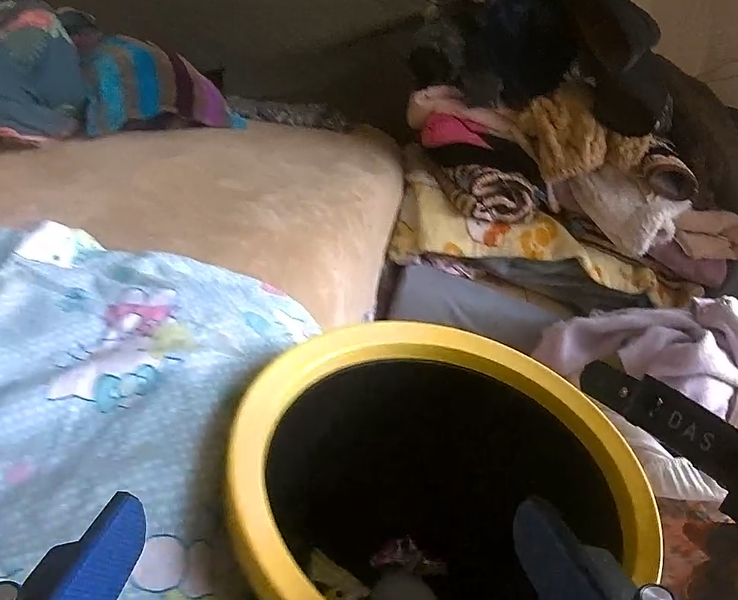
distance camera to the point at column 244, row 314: 34.9 cm
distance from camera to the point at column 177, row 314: 30.2 cm
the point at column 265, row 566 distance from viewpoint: 15.4 cm
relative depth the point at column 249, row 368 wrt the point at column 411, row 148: -103.8 cm
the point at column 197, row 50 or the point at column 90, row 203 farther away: the point at column 197, row 50
